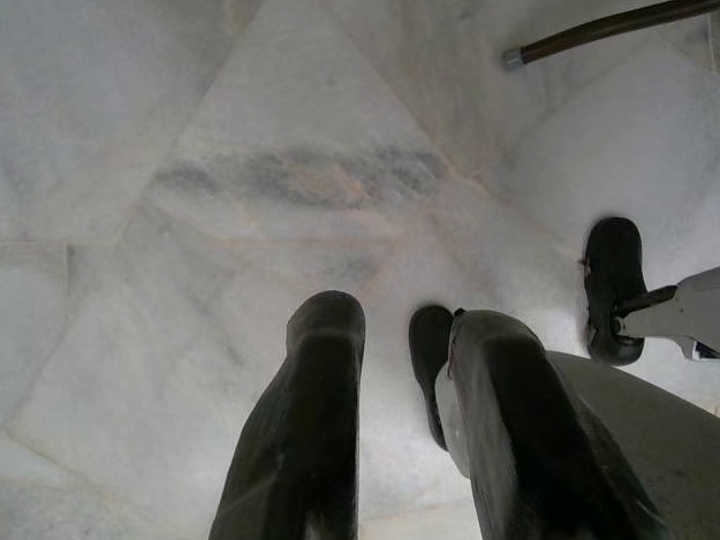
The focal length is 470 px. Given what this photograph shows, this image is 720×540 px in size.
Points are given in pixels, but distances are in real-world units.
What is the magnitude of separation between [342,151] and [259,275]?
19.4 centimetres

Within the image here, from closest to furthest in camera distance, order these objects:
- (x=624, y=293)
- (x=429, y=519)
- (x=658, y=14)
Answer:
1. (x=658, y=14)
2. (x=624, y=293)
3. (x=429, y=519)

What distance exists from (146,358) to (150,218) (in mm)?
188

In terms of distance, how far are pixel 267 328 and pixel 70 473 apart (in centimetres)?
33.8

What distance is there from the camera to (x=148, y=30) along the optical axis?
0.592m

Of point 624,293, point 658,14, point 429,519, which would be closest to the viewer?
point 658,14

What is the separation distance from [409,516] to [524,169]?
47.9cm

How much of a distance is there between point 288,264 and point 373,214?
0.420 feet

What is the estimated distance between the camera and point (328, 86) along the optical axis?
1.953 feet

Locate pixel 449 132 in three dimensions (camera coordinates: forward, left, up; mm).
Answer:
(596, -115, 175)

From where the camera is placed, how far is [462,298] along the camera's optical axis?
1.996 ft

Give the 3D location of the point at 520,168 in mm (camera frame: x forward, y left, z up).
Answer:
(597, -205, 130)

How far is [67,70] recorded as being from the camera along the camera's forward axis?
599 mm

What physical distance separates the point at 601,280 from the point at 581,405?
576mm

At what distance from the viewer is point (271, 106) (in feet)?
1.963

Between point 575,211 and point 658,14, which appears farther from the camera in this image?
point 575,211

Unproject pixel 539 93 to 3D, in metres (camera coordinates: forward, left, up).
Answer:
(0.590, -0.228, 0.224)

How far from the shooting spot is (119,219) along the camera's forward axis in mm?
616

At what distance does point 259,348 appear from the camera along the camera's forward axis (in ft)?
2.046

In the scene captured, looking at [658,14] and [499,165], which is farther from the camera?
[499,165]

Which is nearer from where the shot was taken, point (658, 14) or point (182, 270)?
point (658, 14)

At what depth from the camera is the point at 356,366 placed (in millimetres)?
75

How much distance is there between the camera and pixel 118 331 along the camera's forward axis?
0.628 m
